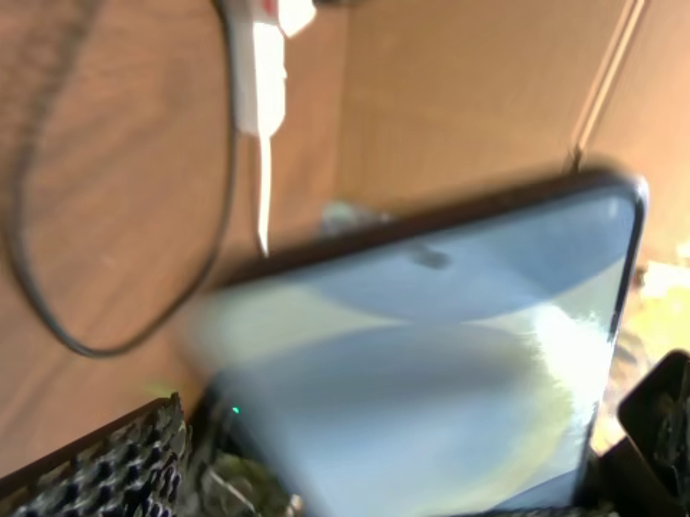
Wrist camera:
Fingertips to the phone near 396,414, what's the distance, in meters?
0.006
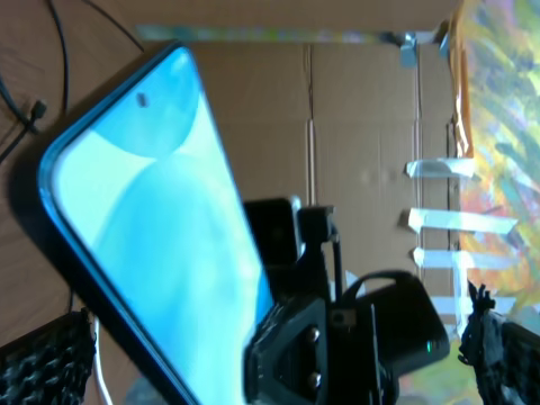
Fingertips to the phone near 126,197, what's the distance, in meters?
0.050
